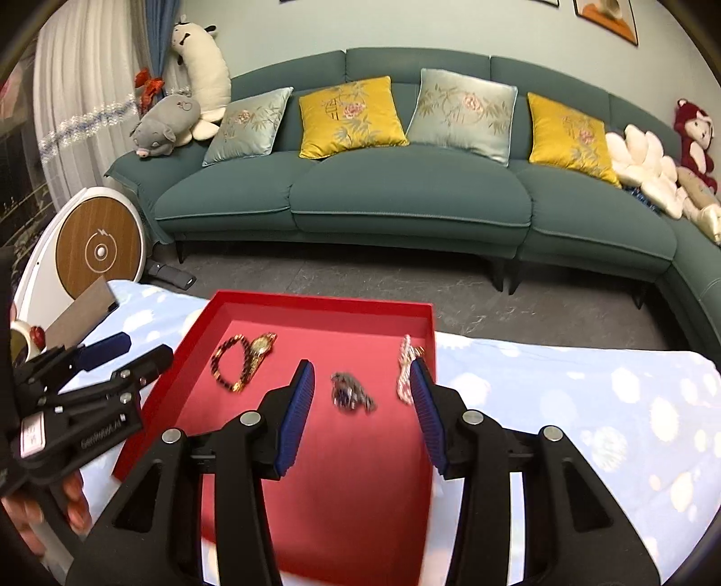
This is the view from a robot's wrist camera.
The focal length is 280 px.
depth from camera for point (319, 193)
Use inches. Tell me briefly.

Maybe 29.8 inches.

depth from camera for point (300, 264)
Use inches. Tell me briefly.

Maybe 43.3 inches.

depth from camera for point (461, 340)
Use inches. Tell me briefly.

Maybe 10.9 inches.

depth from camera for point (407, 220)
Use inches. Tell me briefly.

Maybe 28.2 inches.

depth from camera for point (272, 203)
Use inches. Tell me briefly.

Maybe 31.3 inches.

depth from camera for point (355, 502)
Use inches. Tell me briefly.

Maybe 6.5 inches.

